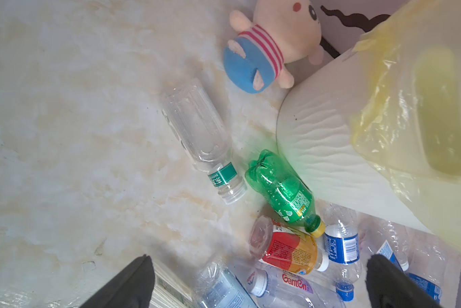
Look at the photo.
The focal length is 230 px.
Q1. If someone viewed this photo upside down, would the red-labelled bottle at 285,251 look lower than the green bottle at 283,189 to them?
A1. No.

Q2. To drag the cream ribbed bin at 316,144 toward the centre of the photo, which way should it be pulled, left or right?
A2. Left.

